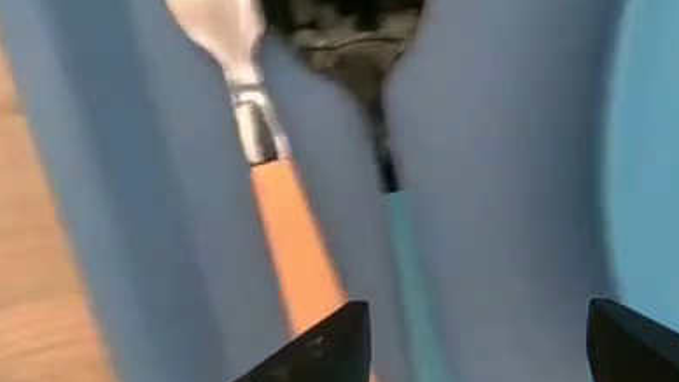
[request] Please tell me the depth of the spot at pixel column 532, row 281 as seen from the camera.
[reply] Approx. 0.165 meters.
[request] the depth at the spot at pixel column 55, row 268?
[reply] Approx. 0.153 meters.
[request] camera to the spot at pixel column 321, row 142 distance pls
[reply] Approx. 0.153 meters.
[request] Estimate the camera's range to the spot at pixel column 123, row 144.
[reply] Approx. 0.142 meters.
